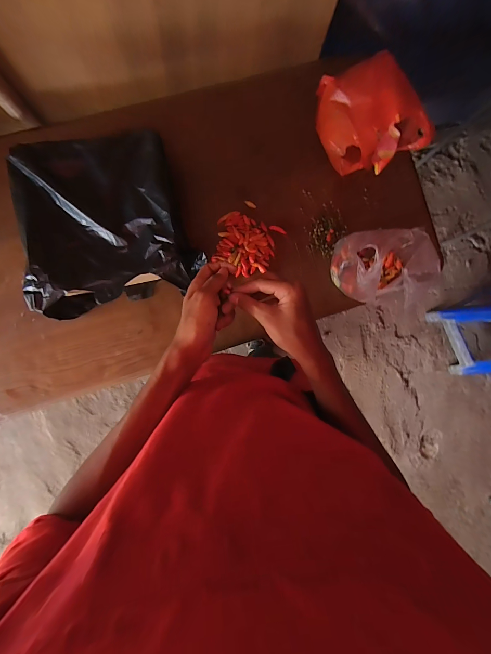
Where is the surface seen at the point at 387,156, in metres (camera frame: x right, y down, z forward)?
(0.332, -0.399, 0.691)

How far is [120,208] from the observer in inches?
22.40

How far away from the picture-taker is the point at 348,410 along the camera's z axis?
35.5cm

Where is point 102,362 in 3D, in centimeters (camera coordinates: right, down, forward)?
(-31.4, 7.8, 64.9)

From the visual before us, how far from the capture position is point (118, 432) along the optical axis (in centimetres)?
32.6

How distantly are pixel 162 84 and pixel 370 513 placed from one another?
0.989 m

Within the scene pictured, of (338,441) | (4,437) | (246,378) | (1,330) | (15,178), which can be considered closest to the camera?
(338,441)

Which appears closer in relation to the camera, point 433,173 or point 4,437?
point 4,437

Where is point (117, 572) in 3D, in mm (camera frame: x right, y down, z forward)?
(-69, 132, 159)

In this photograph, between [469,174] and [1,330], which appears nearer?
[1,330]

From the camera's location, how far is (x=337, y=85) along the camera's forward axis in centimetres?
62.6

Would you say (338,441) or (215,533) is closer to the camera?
(215,533)

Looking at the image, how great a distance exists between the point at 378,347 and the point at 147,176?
4.270 feet

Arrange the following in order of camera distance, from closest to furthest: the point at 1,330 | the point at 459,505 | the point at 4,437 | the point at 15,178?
the point at 15,178, the point at 1,330, the point at 4,437, the point at 459,505

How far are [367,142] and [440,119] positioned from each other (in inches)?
53.20

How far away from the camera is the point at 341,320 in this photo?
146.1 centimetres

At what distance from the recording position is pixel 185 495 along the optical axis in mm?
211

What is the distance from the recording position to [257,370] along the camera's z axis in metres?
0.446

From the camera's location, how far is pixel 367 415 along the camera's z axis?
4.759 ft

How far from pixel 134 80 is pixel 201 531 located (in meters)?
0.963

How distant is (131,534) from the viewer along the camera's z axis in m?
0.180

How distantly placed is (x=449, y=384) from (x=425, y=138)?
126.8 centimetres

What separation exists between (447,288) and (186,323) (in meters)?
1.604
